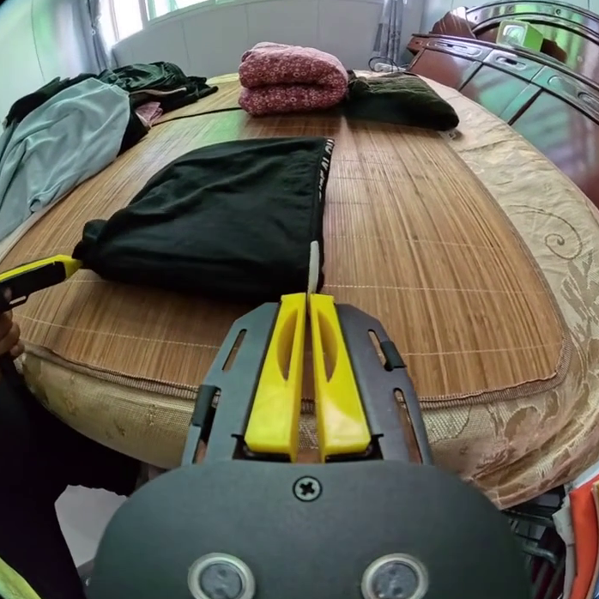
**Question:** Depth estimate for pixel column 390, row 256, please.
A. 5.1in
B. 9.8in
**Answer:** B

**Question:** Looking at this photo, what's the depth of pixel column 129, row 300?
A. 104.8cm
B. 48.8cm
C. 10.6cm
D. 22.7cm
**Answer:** D

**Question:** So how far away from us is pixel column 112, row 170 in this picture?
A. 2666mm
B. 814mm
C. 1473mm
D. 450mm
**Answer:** D

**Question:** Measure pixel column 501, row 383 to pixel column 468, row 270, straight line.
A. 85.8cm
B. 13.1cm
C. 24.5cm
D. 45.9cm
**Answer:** B

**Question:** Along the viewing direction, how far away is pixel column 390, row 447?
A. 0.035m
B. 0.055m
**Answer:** B

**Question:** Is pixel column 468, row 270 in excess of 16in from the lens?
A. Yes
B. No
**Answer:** B

